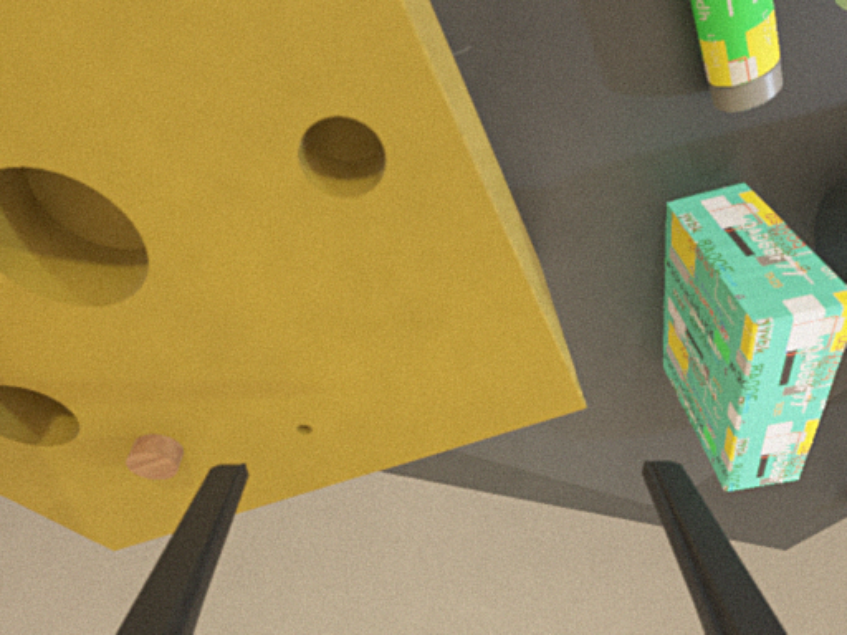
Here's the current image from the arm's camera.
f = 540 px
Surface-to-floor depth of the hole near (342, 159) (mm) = 16
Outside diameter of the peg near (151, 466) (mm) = 14
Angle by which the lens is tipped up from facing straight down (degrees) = 42
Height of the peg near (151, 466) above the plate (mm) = 6
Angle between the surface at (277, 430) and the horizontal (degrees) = 0
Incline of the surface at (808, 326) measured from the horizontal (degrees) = 0
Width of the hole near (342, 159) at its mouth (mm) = 16
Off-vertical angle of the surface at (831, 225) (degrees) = 0
